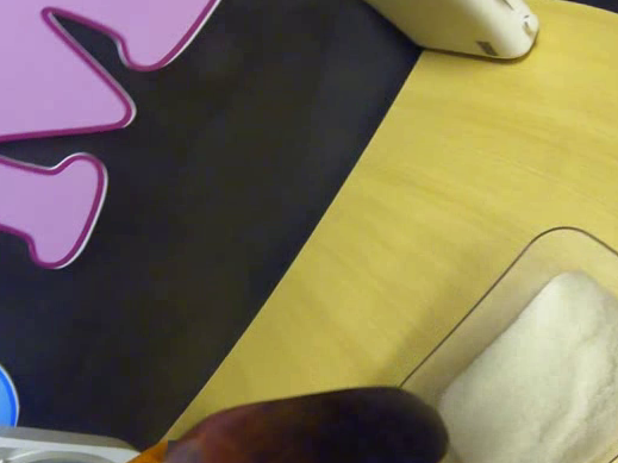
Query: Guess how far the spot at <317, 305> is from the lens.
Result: approximately 548 millimeters
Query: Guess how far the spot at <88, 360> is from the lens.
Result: approximately 371 millimeters
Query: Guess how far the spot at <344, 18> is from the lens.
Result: approximately 440 millimeters
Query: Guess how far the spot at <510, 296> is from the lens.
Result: approximately 294 millimeters
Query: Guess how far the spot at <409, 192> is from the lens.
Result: approximately 511 millimeters
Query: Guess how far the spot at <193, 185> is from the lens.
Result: approximately 379 millimeters
